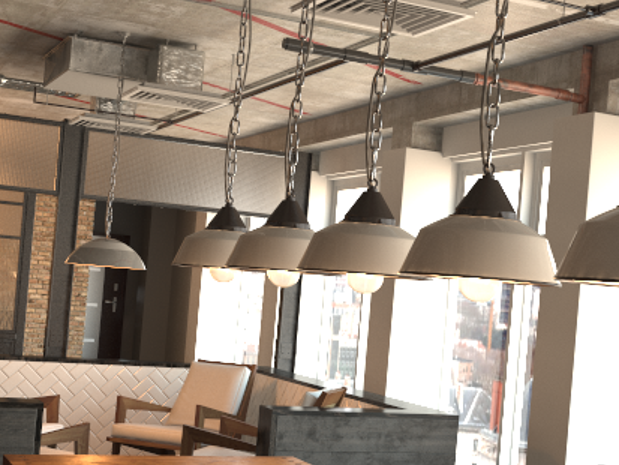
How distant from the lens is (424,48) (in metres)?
8.04

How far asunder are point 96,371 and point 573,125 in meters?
4.65

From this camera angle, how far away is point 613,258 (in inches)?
77.6

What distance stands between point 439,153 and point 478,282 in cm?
726

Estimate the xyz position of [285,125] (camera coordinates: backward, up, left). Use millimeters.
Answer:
(-12581, 1040, 187)

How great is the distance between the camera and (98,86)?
957 cm

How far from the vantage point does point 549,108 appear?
8.36 m

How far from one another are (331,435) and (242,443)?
72cm

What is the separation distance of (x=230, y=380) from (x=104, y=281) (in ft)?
29.4

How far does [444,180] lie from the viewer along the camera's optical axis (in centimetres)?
987

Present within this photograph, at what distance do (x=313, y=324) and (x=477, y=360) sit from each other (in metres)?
3.33

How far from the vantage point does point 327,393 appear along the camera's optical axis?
25.0ft

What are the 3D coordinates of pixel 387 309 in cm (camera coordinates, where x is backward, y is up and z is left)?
(-981, -61, -63)

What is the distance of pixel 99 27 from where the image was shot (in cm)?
862

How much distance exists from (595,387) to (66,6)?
12.9 feet

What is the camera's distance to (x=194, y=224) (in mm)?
16846

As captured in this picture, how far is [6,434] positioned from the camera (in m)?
6.62

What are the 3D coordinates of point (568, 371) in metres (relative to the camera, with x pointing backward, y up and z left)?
(-7.09, -0.81, -1.51)
